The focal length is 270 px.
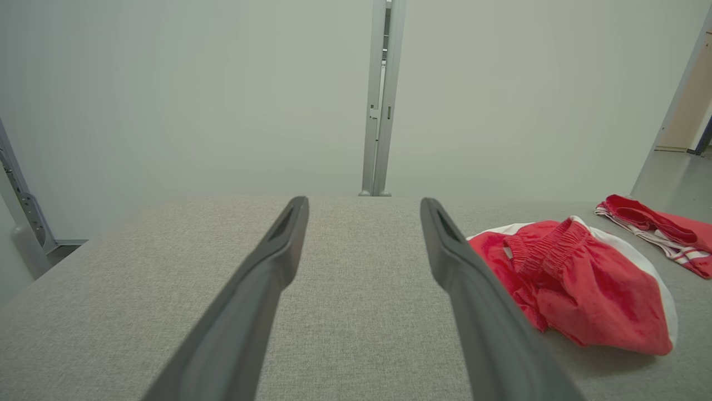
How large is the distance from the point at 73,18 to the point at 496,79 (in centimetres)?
109.6

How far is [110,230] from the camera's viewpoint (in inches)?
15.97

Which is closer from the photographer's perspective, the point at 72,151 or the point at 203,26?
the point at 203,26

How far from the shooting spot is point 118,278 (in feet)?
0.986

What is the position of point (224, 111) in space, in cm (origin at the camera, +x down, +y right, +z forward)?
(-21.8, -35.8, 72.9)

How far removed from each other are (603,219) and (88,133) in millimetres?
1239

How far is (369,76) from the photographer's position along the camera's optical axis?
73.1 centimetres

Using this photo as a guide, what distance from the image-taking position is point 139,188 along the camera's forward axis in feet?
2.599

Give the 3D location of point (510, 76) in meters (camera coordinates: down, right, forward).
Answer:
(-0.327, 0.439, 0.758)

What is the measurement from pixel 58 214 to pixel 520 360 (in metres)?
1.218

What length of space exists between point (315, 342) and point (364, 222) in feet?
0.692

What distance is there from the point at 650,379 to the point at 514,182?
75.6 cm

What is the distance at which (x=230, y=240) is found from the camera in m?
0.368

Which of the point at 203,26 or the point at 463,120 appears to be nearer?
the point at 203,26

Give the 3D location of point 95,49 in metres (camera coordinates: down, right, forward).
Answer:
(-0.351, -0.647, 0.635)

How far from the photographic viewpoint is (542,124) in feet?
2.706

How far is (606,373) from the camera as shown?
22.5 centimetres

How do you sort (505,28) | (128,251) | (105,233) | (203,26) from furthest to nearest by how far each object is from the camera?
(505,28), (203,26), (105,233), (128,251)

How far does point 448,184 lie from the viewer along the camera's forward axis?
88.2 centimetres

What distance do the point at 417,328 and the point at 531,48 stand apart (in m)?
0.827

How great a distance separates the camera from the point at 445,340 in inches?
9.77

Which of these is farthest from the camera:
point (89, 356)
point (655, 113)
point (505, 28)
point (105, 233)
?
point (655, 113)

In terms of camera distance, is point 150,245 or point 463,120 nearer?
point 150,245
